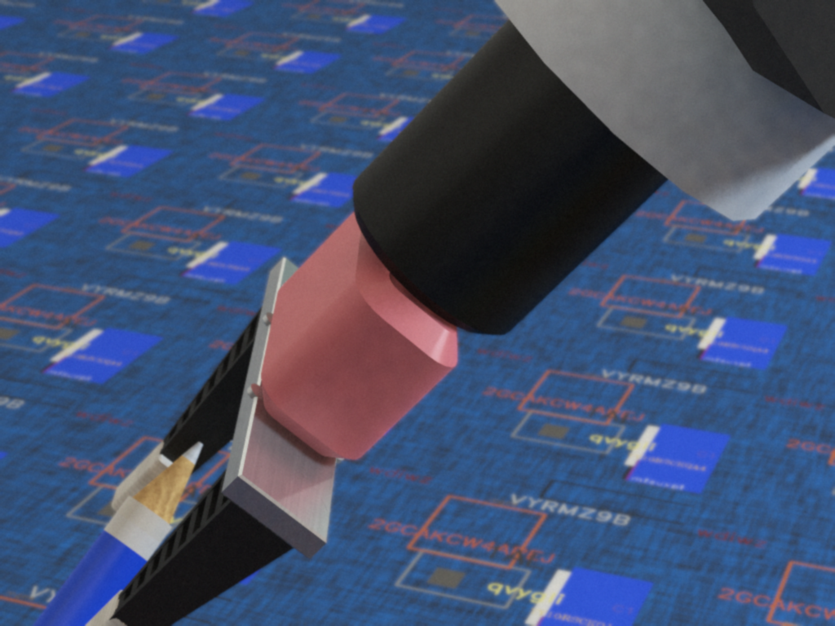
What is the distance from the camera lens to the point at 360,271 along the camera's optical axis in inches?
14.96

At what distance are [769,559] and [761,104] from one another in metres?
0.896

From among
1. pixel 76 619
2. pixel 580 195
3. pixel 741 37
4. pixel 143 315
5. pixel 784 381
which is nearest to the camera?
pixel 741 37

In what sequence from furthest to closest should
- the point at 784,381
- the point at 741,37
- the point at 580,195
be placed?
1. the point at 784,381
2. the point at 580,195
3. the point at 741,37

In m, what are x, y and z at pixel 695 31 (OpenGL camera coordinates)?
(0.049, 0.050, -0.333)

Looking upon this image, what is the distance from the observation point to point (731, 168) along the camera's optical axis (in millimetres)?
349

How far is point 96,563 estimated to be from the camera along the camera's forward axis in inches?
17.14

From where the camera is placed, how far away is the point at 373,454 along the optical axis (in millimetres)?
1327

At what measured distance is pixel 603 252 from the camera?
1.731 meters

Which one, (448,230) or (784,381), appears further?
(784,381)

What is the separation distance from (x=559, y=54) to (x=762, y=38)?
0.042 meters

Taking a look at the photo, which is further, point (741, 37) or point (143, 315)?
point (143, 315)

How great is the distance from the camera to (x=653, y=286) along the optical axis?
1.651 m

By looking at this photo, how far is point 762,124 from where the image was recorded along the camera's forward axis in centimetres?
34.3

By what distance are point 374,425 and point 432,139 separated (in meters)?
0.060

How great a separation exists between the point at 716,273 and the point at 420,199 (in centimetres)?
134.0

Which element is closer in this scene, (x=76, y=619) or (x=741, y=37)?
(x=741, y=37)

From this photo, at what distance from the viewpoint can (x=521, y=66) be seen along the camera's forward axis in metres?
0.364

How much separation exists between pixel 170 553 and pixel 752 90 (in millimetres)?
152

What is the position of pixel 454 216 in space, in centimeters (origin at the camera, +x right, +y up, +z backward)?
(0.7, 1.9, -37.0)

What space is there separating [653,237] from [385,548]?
659 mm

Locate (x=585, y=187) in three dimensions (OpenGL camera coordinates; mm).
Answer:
(33, 24, -365)

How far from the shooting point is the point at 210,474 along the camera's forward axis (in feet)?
4.239
